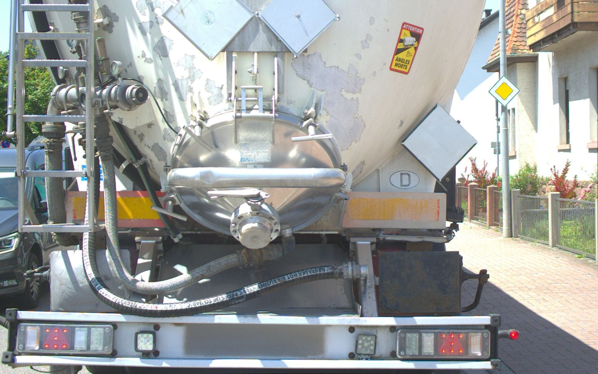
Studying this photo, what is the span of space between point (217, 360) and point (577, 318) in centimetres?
597

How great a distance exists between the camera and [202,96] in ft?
16.7

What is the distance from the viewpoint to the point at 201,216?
5.44 meters

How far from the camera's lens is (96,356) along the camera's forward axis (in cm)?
498

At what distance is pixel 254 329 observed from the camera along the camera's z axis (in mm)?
5016

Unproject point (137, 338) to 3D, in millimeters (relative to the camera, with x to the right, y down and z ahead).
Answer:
(-758, 733, 5082)

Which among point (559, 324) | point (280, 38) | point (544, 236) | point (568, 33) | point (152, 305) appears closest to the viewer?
point (280, 38)

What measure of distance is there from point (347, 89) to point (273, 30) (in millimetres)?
453

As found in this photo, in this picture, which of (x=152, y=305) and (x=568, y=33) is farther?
(x=568, y=33)

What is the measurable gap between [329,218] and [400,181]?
53cm

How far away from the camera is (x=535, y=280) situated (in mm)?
12965

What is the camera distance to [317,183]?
484 cm

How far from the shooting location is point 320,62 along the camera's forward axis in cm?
509

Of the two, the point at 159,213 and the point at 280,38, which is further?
the point at 159,213

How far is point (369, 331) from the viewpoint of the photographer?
5.02m

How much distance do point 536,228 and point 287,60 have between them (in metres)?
14.4

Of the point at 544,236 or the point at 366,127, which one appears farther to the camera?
the point at 544,236

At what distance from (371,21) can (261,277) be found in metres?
1.44

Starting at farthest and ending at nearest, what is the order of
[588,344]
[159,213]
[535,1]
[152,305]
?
1. [535,1]
2. [588,344]
3. [159,213]
4. [152,305]

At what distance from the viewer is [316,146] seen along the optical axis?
4827 mm

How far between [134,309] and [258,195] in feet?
3.04

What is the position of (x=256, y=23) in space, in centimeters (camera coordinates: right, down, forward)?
(-19, -73, 495)

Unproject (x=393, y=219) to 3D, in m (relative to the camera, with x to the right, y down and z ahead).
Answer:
(0.51, 0.19, 5.69)
